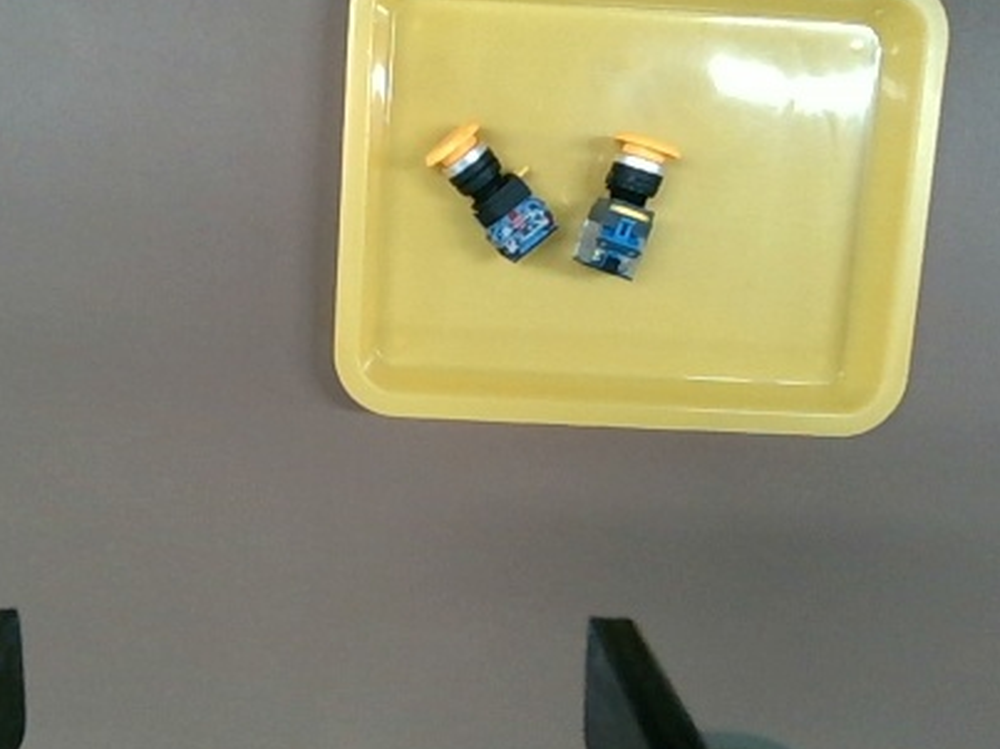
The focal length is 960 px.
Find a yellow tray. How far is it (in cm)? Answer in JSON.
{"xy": [763, 316], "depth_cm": 57.6}
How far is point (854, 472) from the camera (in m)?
0.59
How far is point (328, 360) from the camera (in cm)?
57.9
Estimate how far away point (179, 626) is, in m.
0.60
